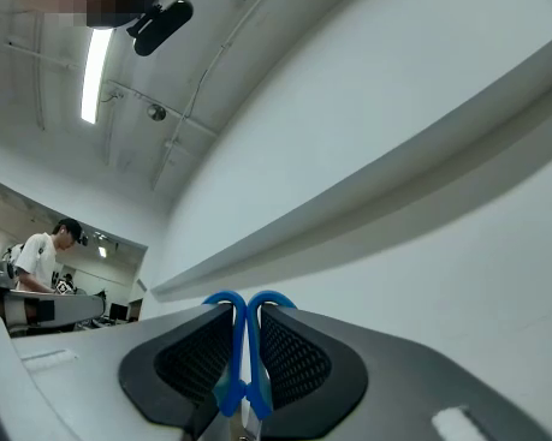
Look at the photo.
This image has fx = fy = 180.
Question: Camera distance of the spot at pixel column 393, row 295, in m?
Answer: 0.388 m

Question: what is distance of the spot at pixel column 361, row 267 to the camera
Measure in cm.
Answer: 47.4 cm

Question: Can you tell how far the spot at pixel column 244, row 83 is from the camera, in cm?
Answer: 141.9 cm

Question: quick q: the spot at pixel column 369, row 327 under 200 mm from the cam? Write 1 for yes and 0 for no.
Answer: 0

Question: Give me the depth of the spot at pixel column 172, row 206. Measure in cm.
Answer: 267.5 cm

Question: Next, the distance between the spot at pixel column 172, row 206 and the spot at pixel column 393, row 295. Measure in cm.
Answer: 305.2 cm

